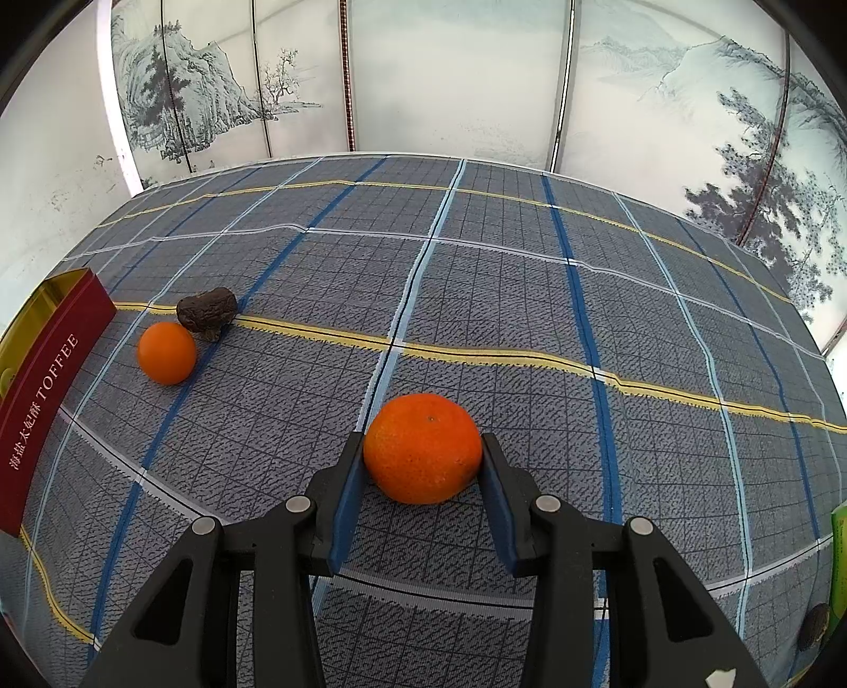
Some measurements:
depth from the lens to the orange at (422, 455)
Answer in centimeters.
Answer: approx. 9.5 centimeters
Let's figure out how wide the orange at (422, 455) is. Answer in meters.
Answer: approx. 0.038 meters
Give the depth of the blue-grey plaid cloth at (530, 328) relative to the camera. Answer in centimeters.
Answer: approx. 16.9 centimeters
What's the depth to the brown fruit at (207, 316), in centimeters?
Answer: approx. 14.8 centimeters
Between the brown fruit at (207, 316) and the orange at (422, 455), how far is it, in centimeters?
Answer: approx. 13.8 centimeters
